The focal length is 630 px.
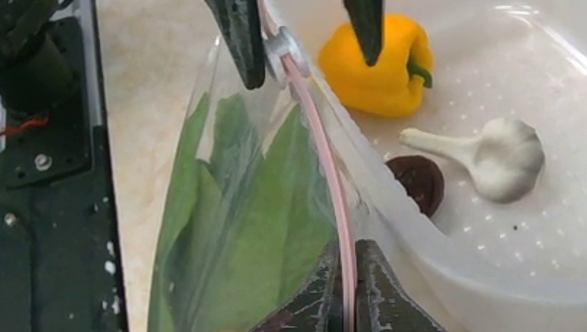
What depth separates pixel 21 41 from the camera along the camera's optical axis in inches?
20.17

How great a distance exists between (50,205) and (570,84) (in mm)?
435

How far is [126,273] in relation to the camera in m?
0.48

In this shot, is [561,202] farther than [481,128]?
No

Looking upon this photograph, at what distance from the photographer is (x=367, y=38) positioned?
173mm

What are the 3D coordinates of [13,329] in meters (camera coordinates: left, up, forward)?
(0.195, -0.115, 0.465)

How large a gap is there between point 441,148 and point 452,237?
0.07 meters

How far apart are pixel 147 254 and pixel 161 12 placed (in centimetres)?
27.7

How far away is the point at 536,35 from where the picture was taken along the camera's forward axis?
1.752ft

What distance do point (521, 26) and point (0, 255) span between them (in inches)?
18.44

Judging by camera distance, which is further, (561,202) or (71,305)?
(71,305)

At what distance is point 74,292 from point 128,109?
0.18 metres

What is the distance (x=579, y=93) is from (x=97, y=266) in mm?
402

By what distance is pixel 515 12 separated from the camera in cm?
54.7

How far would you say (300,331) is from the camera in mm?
92

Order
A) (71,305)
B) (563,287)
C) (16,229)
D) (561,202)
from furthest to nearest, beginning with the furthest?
(16,229)
(71,305)
(561,202)
(563,287)

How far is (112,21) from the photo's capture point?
660 millimetres

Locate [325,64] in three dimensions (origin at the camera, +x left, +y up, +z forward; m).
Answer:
(-0.026, 0.079, 0.493)

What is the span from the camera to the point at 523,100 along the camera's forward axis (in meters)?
0.50

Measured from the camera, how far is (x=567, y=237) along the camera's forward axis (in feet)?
1.38

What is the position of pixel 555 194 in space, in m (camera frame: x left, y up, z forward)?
(-0.193, -0.021, 0.442)

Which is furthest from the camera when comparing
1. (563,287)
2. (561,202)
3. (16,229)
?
(16,229)

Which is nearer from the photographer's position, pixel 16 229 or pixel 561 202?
pixel 561 202
